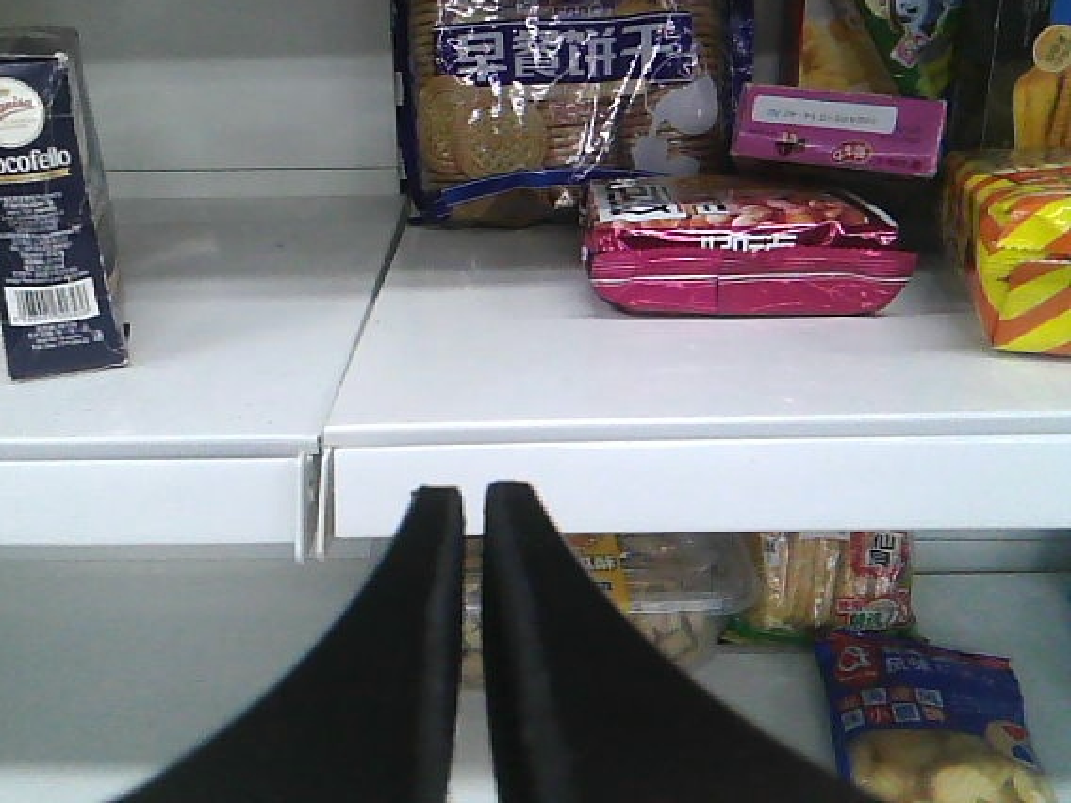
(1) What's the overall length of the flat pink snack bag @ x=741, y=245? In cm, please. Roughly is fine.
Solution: 12 centimeters.
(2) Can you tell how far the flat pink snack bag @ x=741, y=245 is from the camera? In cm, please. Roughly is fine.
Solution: 36 centimeters.
